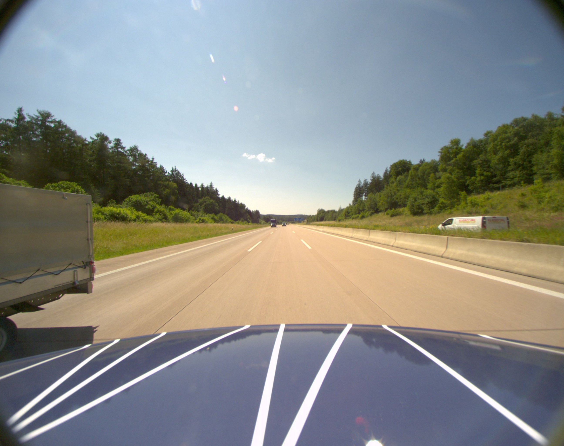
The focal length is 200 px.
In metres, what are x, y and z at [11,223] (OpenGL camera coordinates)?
(-3.28, 0.02, -2.39)

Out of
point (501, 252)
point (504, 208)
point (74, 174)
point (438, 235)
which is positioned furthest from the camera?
point (74, 174)

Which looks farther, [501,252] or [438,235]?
[438,235]

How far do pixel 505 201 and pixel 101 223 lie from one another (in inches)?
1970

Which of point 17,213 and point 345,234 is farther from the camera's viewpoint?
point 345,234

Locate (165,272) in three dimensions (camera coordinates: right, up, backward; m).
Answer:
(-4.27, -1.70, -7.19)

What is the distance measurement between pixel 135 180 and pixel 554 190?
9645 centimetres

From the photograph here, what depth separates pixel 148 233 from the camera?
64.9 feet

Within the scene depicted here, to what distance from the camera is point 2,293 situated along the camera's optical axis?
2282mm

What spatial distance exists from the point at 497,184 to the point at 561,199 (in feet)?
70.9

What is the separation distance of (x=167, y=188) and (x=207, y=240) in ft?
213

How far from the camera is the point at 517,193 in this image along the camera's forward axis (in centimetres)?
3492

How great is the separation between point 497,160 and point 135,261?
2582 inches

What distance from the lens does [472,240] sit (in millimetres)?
6907

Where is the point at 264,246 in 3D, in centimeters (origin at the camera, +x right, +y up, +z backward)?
(-133, -149, -1415)

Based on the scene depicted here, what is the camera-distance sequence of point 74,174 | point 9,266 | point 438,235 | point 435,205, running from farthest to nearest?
point 74,174, point 435,205, point 438,235, point 9,266

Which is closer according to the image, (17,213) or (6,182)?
(17,213)

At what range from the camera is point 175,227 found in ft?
84.1

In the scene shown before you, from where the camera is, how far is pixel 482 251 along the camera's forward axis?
626cm

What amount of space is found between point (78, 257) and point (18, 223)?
0.87 m

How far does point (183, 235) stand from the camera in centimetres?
2283

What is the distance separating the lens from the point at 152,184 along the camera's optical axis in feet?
239

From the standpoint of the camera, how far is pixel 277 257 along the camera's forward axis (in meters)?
9.60
